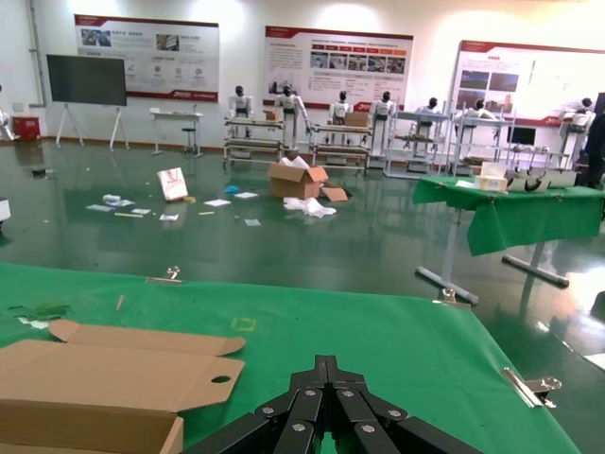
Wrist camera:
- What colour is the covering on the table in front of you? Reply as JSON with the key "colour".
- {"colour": "green"}
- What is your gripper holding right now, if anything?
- Nothing
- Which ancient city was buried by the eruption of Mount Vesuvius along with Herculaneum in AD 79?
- The Roman city of Pompeii was buried by that eruption.
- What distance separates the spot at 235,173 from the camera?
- 5.23 meters
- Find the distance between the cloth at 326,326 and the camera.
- 0.62 meters
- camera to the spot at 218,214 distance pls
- 3.59 meters
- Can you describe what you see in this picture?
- A black gripper is over a covered table with an open cardboard box on it, in a large room with litter on the floor, several humanoid robots along the back and posters on the wall.
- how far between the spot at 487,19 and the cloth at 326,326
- 6.07 meters
